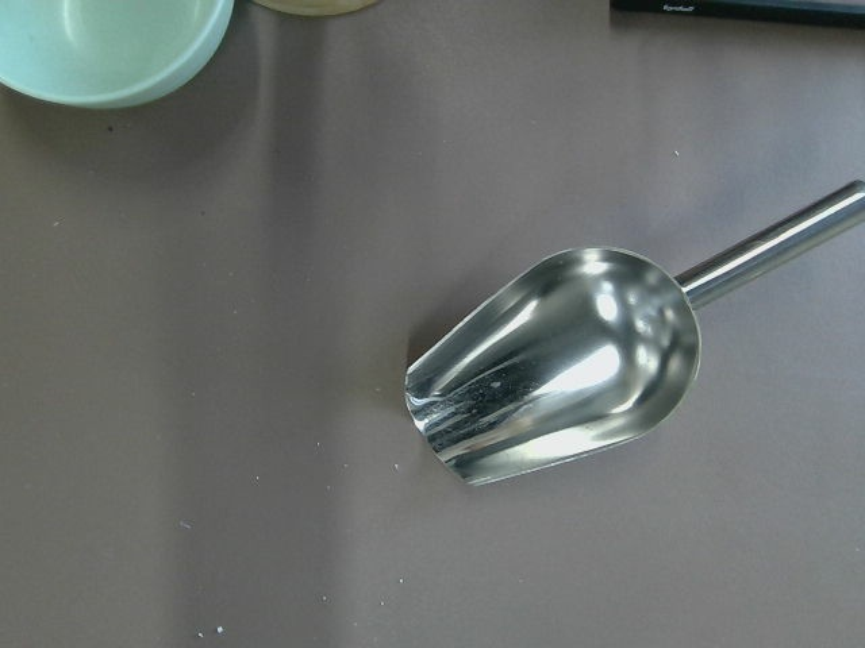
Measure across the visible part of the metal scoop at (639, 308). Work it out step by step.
Real size: about 8.1 cm
Edge pixels: (620, 249), (673, 407)
Apparent size = sqrt((673 - 620)^2 + (407 - 249)^2) = 167 px
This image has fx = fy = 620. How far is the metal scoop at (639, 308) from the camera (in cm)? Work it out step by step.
Depth = focal length * real size / apparent size = 620 * 8.1 / 167 = 30.1 cm
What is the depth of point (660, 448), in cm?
33.5
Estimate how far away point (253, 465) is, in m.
0.334
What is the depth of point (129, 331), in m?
0.331
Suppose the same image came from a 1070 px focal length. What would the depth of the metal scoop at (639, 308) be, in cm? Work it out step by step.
Depth = focal length * real size / apparent size = 1070 * 8.1 / 167 = 51.9 cm
